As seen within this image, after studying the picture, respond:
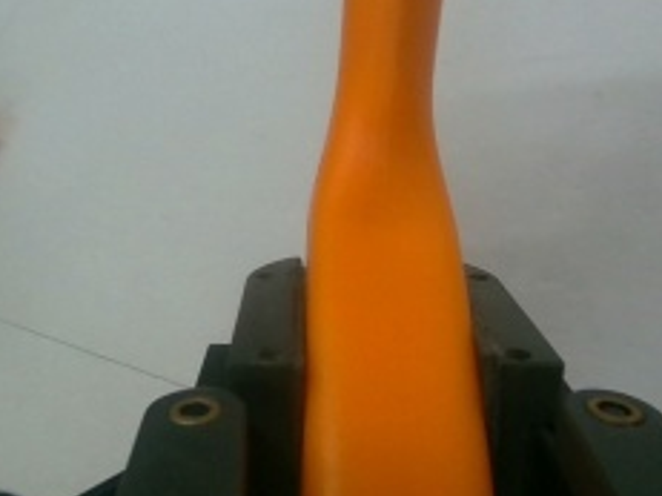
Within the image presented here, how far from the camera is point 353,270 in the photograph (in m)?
0.091

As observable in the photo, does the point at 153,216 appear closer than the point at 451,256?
No

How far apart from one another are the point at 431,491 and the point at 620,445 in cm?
2.1

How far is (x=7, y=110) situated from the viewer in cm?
34.9

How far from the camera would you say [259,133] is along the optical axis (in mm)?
212

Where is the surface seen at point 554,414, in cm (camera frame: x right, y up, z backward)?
(2.7, -2.0, -7.5)

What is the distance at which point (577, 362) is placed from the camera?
12.3 centimetres

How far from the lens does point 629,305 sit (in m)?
0.125

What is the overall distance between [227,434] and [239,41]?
21.2cm

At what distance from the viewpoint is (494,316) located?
3.49 inches

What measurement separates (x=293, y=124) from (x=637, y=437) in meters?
0.157

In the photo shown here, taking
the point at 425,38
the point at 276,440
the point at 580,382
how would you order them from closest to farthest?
the point at 276,440 → the point at 425,38 → the point at 580,382

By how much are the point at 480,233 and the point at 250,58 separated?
0.132 meters

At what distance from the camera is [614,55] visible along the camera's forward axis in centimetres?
15.4

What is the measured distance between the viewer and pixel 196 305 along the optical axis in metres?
0.184

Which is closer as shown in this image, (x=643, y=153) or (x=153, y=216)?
(x=643, y=153)

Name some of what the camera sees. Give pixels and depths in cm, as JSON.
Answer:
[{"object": "brush", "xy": [388, 291], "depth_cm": 8.8}]

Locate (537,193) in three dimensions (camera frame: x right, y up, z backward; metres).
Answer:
(0.048, 0.012, -0.147)
